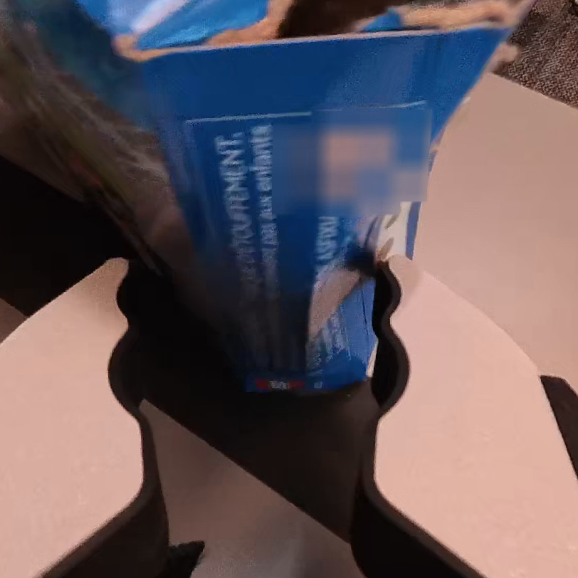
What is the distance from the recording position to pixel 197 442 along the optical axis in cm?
18.4

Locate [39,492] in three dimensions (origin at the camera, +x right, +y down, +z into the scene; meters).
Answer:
(-0.032, 0.026, 0.070)

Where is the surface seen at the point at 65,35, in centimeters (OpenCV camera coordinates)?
(-3.2, -3.6, 8.0)

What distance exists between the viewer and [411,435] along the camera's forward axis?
0.081 m

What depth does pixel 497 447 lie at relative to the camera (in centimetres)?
8.0

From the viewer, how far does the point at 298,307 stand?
0.396 feet

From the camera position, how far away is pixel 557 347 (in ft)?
0.640

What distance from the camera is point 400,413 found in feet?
0.279

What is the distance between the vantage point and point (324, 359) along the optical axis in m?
0.154

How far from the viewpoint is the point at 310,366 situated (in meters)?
0.152

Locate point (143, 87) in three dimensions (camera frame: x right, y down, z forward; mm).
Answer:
(-18, -25, 71)

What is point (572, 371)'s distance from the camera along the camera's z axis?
0.628 ft
